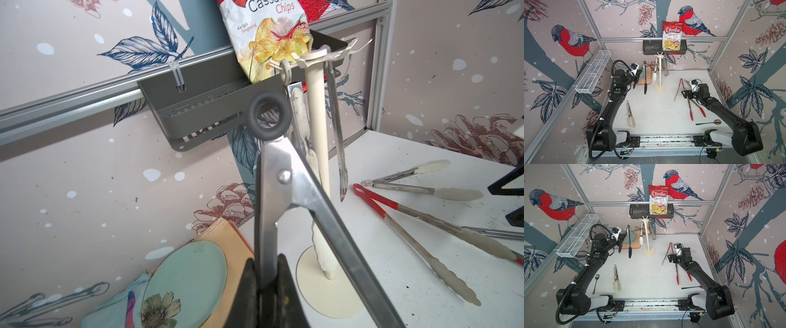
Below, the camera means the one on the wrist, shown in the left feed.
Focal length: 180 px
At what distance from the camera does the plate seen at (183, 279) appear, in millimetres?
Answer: 444 mm
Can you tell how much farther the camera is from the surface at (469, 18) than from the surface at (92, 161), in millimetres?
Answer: 156 mm
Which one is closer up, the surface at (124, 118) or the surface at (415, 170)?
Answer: the surface at (124, 118)
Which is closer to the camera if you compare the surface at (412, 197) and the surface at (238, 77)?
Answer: the surface at (238, 77)
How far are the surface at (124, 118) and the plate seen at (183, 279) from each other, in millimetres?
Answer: 362 mm
